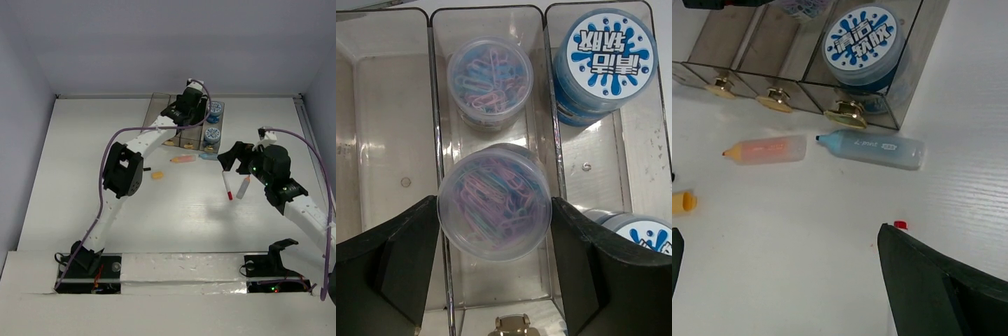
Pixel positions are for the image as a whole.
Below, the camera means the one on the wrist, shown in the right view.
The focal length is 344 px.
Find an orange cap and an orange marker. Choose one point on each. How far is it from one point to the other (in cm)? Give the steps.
Orange cap: pixel (677, 202), depth ≈ 39.4 cm
Orange marker: pixel (766, 149), depth ≈ 35.9 cm
Difference across the image ≈ 12.0 cm
Depth difference = 39.4 - 35.9 = 3.5 cm
Straight-line distance = sqrt(difference across the image^2 + depth difference^2) = sqrt(12.0^2 + 3.5^2) = 12.5 cm
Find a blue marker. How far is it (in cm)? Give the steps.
Location: (872, 147)
Edge pixels: (816, 137), (923, 156)
Span in the image = sqrt((923 - 816)^2 + (156 - 137)^2) = 109 px
Real span ≈ 10.3 cm
Depth = focal length * real span / span in the image = 344 * 10.3 / 109 = 32.5 cm
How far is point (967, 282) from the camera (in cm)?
8.3
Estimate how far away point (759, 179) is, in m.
0.368
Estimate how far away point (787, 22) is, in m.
0.407
